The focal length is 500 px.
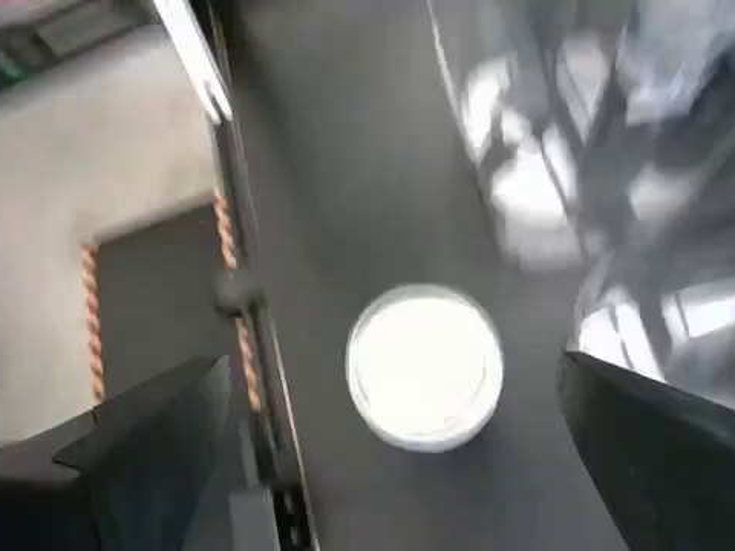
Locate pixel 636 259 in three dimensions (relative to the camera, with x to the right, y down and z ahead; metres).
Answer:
(0.165, -0.010, 0.312)

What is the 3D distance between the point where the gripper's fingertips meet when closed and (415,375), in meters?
0.094

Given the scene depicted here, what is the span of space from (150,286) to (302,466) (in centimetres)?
112.9

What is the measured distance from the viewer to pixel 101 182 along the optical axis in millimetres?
1510

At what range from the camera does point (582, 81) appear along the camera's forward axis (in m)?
0.351

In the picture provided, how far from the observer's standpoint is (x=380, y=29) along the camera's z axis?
1.312 feet

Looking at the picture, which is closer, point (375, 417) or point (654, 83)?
point (375, 417)

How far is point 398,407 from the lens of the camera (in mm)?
198

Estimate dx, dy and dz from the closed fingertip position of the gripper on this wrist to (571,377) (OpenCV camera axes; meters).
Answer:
(0.035, 0.002, -0.007)

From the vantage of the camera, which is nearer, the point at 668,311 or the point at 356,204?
the point at 668,311

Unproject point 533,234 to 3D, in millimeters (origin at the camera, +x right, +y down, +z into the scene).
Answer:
(108, -26, 329)

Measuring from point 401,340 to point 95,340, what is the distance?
53.47 inches

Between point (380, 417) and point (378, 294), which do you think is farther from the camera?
point (378, 294)

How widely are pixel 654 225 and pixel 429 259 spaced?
0.140 metres

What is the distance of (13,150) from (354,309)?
1.839 m

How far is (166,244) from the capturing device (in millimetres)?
1337

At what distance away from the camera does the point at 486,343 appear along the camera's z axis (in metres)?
0.200

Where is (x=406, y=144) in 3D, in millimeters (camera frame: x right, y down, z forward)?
(28, -96, 367)

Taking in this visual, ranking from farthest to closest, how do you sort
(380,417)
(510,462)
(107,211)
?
(107,211)
(510,462)
(380,417)

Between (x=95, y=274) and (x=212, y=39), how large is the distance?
1.144 metres

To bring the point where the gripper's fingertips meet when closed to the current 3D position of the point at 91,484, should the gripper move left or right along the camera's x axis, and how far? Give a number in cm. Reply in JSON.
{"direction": "left", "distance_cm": 3.9}

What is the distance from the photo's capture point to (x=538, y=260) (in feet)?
1.064

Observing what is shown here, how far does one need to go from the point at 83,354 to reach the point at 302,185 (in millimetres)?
1256

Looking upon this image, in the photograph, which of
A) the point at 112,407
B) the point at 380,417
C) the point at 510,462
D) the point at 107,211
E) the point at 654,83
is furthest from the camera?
the point at 107,211

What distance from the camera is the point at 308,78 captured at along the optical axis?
1.319ft

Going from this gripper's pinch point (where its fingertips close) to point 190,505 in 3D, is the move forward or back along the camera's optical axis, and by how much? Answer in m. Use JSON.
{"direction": "back", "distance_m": 0.023}

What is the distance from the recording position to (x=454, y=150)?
1.172 ft
